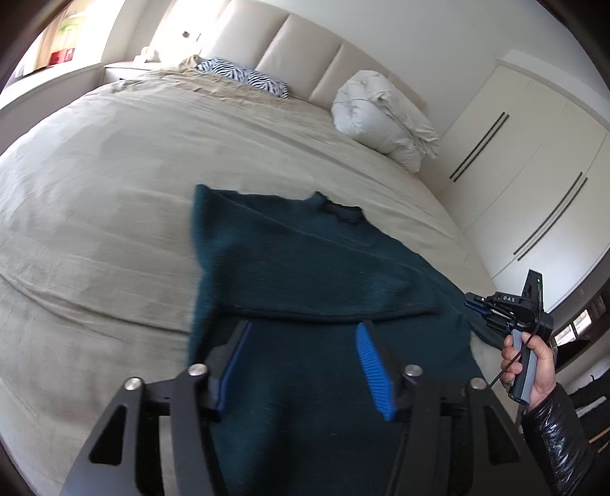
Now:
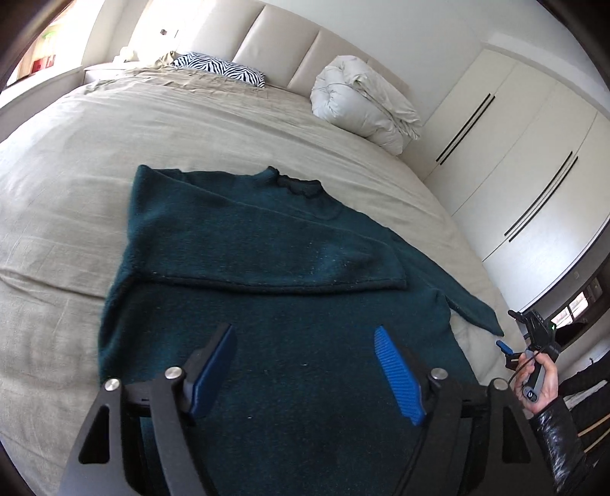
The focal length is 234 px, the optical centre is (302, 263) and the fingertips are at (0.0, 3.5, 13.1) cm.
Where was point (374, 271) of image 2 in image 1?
[412, 297]
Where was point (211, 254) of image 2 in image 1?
[285, 285]
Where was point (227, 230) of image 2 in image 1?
[293, 260]
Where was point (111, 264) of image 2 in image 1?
[184, 294]
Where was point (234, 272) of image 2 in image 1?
[308, 304]
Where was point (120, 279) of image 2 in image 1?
[204, 314]
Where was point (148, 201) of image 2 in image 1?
[215, 226]
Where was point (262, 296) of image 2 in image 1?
[331, 325]
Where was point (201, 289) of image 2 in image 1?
[280, 321]
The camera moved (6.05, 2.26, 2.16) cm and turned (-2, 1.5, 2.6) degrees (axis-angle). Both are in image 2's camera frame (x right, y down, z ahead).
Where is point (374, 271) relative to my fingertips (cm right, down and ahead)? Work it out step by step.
Match in image 1: (412, 297)
Lens distortion: too large to triangulate
Estimated depth ~ 29.9 cm
Right of the camera ~ 9.6 cm
Down from the camera ~ 0.9 cm
From the fingertips = (right, down, depth) - fingertips = (9.6, 0.9, 29.9) - (0.0, 3.5, 13.1) = (9.6, -2.6, 16.8) cm
Between the fingers? no
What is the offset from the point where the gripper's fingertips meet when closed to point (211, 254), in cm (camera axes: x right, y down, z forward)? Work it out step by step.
Match in image 1: (285, 285)
Lens distortion: too large to triangulate
Estimated depth ~ 19.7 cm
Right of the camera ~ -8.1 cm
Down from the camera ~ -0.9 cm
From the fingertips = (right, down, depth) - fingertips = (-8.1, -0.9, 19.7) - (0.0, 3.5, 13.1) = (-8.1, -4.4, 6.6) cm
Between the fingers? no
